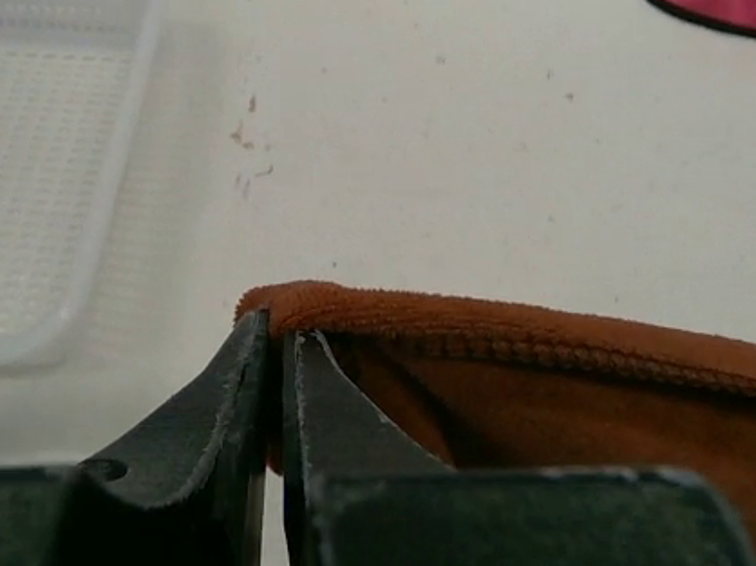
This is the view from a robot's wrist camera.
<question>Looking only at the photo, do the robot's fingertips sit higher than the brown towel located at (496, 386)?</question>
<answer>yes</answer>
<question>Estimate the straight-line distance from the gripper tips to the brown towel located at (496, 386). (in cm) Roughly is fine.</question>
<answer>5 centimeters</answer>
